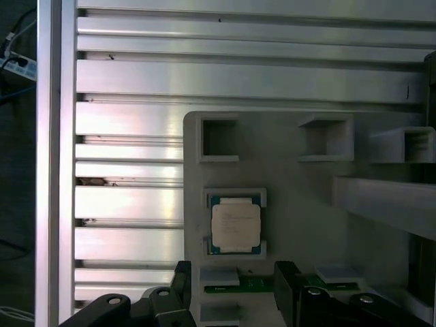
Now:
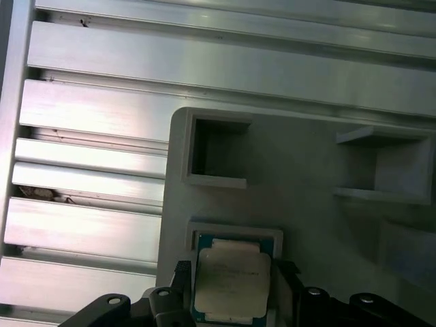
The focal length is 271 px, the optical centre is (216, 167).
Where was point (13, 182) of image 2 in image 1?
[76, 175]
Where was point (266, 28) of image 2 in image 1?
[241, 49]
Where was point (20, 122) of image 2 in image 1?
[76, 133]
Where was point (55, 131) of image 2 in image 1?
[99, 136]
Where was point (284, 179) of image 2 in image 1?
[263, 154]
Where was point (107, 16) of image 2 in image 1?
[128, 50]
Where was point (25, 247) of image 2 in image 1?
[88, 220]
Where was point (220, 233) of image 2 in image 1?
[224, 193]
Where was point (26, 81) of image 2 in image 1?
[77, 103]
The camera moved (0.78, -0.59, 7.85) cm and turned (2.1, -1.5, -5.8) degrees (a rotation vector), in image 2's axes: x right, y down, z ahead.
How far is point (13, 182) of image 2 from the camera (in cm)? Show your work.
Match in image 1: (76, 175)
Lens distortion: small
With the camera's turn undone = (76, 175) rotated by (-2.1, 1.5, 5.8) degrees = (84, 171)
Parallax in x = 84 - 13 = 71 px
Pixels from centre = 84 - 216 = -132 px
Depth = (focal length * move right - pixels from centre * move ahead) / parallax = (271 * 0.78 - (-132) * 7.85) / 71 = (211.38 - (-1036.2)) / 71 = 1247.58 / 71 = 17.6 cm
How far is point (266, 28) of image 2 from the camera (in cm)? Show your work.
Match in image 1: (241, 49)
Lens distortion: small
With the camera's turn undone = (241, 49) rotated by (-2.1, 1.5, 5.8) degrees = (259, 64)
Parallax in y = 64 - 28 = 36 px
Pixels from centre = 64 - 167 = -103 px
Depth = (focal length * move down - pixels from centre * move ahead) / parallax = (271 * (-0.59) - (-103) * 7.85) / 36 = (-159.89 - (-808.55)) / 36 = 648.66 / 36 = 18.0 cm
